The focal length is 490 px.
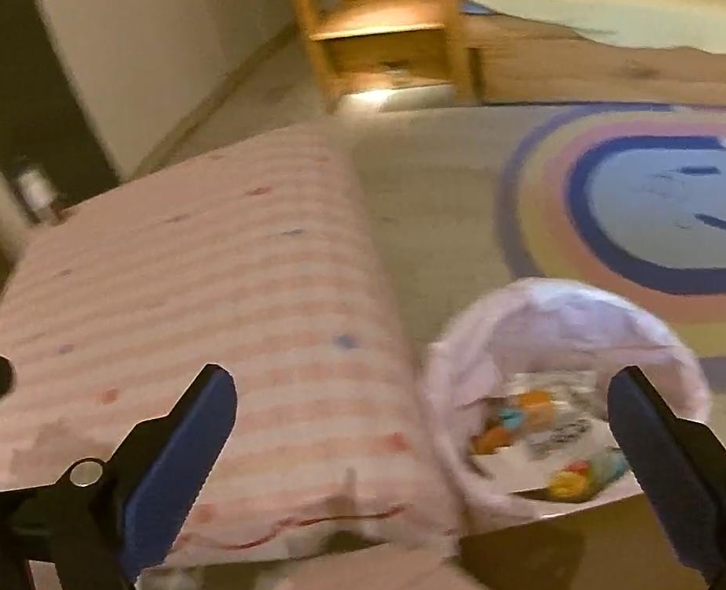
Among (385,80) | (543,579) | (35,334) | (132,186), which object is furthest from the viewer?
(385,80)

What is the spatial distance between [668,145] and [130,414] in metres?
1.261

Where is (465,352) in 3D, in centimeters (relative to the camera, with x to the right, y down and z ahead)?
(10.6, 6.1, 49.5)

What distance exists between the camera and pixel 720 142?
97.5 cm

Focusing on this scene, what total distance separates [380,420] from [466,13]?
1.212 meters

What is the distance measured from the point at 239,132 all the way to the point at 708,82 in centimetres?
154.0

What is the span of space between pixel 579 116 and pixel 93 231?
3.980 feet

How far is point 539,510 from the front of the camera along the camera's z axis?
357mm

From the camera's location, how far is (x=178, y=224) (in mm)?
496

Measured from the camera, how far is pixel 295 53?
82.11 inches

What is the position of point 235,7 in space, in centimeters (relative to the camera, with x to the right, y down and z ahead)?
(-61.3, -126.4, 185.9)

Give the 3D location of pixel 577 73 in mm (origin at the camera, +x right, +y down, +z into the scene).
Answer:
(591, -612, 1155)

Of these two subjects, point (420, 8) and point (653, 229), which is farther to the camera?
point (420, 8)

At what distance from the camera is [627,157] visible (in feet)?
3.365

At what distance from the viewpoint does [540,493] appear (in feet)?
1.506

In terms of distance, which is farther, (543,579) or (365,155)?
(365,155)

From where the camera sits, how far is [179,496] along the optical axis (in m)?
0.088

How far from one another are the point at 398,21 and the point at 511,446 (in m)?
1.231

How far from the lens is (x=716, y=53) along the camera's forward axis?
0.944 meters

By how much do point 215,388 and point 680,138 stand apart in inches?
52.18

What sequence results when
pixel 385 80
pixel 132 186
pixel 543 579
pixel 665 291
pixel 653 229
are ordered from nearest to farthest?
pixel 543 579 → pixel 132 186 → pixel 665 291 → pixel 653 229 → pixel 385 80

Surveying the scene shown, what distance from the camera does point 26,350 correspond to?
1.386 ft

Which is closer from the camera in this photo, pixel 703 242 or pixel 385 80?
pixel 703 242
